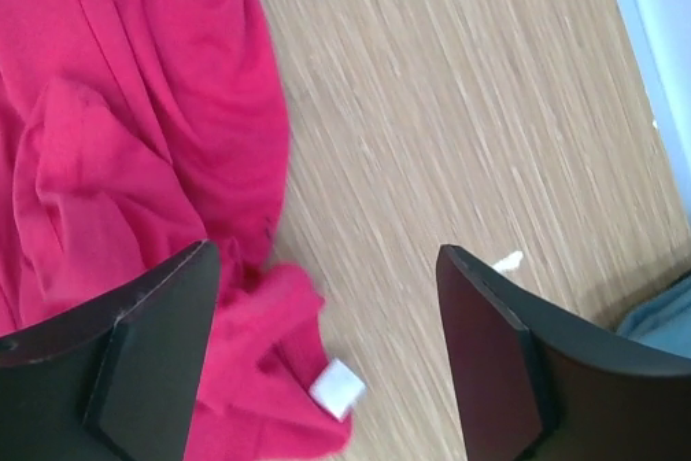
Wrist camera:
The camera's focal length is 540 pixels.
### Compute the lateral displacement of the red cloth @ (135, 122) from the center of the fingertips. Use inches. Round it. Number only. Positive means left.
4

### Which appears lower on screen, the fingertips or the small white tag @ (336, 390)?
the small white tag @ (336, 390)

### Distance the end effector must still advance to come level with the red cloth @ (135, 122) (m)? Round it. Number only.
0.14

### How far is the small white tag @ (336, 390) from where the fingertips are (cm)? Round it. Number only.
22

